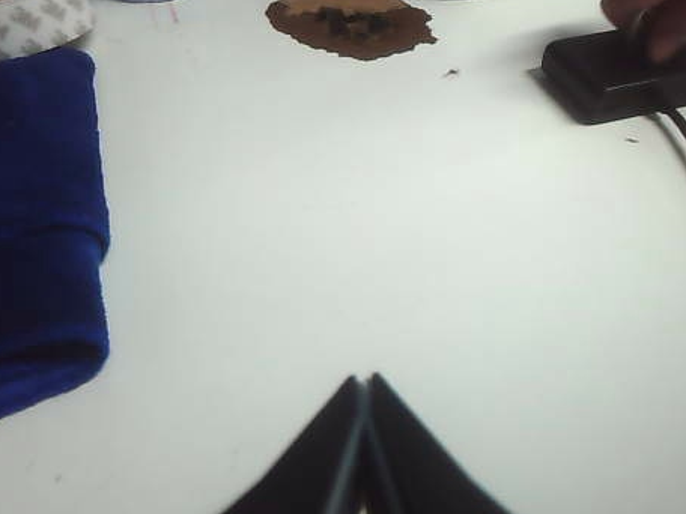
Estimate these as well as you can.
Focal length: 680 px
In this image, the depth of point (415, 311) is roughly 24.6 centimeters.
The vector from point (564, 188) to point (415, 311) has a length of 9.7 centimeters.
Point (294, 122) sits 32.8 centimeters from the camera.
